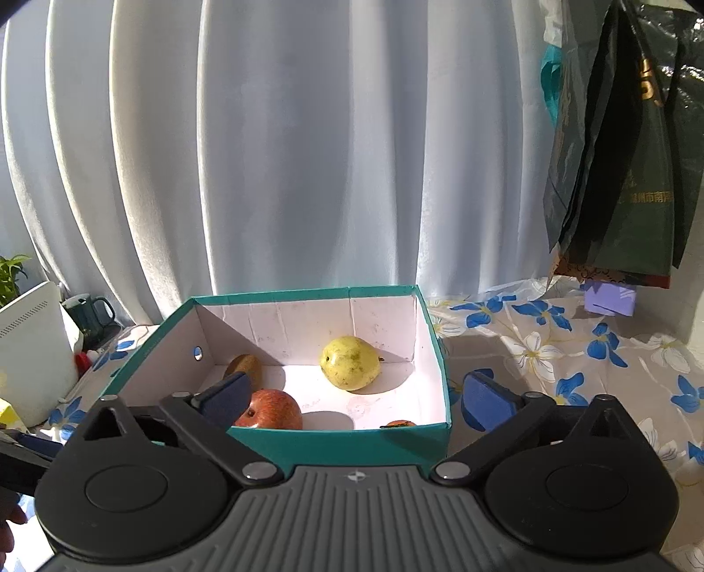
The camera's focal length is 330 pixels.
<question>I want the depth gap: how far behind the box @ (x=352, y=444) is the purple block @ (x=609, y=298), in centimeters?</question>
<answer>14.7</answer>
<question>I want the depth gap: how far behind the spot at (x=409, y=412) is the spot at (x=505, y=280), in centimeters?</question>
<answer>22.0</answer>
<question>I want the depth gap: how far behind the spot at (x=335, y=84) is the spot at (x=133, y=254), in centimeters?</question>
<answer>10.0</answer>
<question>Compute the depth of the spot at (x=346, y=27) in camera coordinates. I need it in centimeters.</question>
<answer>35.8</answer>
